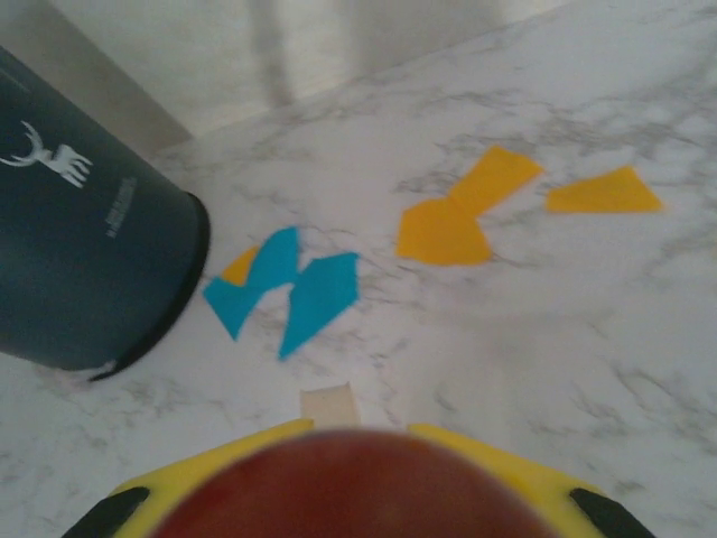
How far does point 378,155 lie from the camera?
407 millimetres

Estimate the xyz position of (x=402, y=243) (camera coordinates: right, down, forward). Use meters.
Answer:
(0.035, -0.023, 0.347)

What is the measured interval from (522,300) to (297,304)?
177mm

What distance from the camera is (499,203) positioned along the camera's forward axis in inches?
12.79

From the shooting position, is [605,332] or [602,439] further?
[605,332]

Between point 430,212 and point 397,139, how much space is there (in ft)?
0.317

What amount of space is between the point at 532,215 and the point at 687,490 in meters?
0.178

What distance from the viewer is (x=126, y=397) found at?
15.92 inches

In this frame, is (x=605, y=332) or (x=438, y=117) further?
(x=438, y=117)

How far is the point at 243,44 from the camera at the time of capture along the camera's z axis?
45.2 centimetres

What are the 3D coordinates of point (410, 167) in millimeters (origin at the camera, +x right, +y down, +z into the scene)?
(45, -91, 382)

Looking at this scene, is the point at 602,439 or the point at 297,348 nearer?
the point at 602,439

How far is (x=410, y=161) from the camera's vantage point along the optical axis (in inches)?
15.15

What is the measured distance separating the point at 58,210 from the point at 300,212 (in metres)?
0.193

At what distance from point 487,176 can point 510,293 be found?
102mm

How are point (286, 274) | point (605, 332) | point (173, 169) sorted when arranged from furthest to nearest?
point (173, 169)
point (286, 274)
point (605, 332)

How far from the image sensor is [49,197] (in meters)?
0.322

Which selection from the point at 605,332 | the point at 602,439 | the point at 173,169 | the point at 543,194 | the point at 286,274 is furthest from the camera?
the point at 173,169

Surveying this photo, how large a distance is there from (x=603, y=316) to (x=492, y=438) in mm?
97

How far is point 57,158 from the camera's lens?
32.9 cm

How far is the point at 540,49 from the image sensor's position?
37.8cm

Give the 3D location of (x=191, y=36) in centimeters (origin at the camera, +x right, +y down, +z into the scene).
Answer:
(-17.1, -24.2, 44.7)

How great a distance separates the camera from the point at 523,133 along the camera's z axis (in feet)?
1.131
